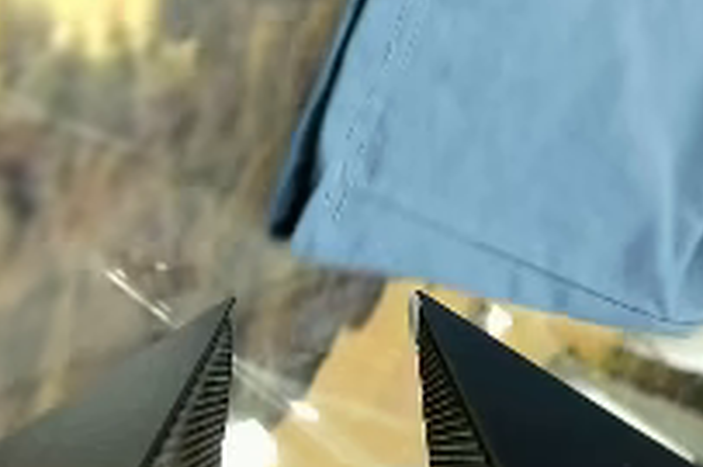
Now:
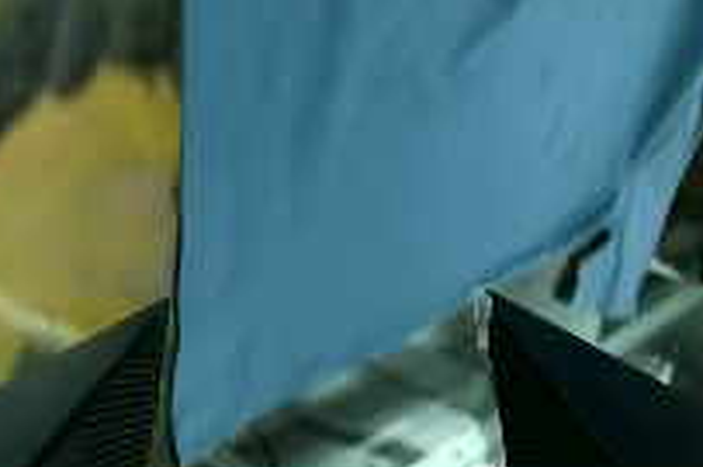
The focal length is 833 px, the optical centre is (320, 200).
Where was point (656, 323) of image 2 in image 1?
out of view
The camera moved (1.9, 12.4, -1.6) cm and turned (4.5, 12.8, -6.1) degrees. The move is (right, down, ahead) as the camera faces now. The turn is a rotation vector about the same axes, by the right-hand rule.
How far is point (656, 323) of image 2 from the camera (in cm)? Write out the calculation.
Same point in image 1: out of view, so can't triangulate
Depth ≈ 89.3 cm
